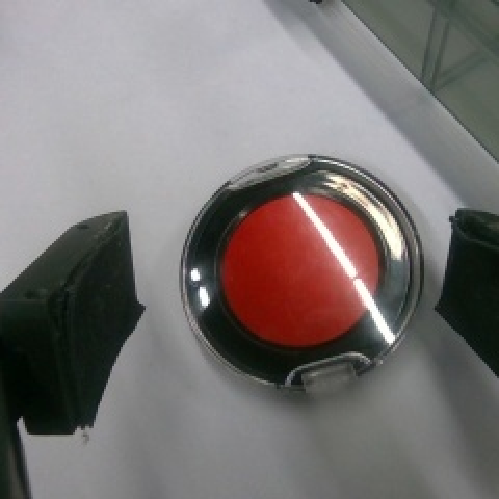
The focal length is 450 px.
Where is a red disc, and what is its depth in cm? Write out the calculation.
Position in the image: (298, 265)
Edges: (265, 339), (333, 202)
Apparent span = √((333 − 265)² + (339 − 202)²) = 153 px
Actual span ≈ 3.9 cm
Distance = focal length × actual span / apparent span = 450 × 3.9 / 153 = 11.5 cm
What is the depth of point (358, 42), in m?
0.140
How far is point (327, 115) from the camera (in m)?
0.134
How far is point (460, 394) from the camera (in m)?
0.104
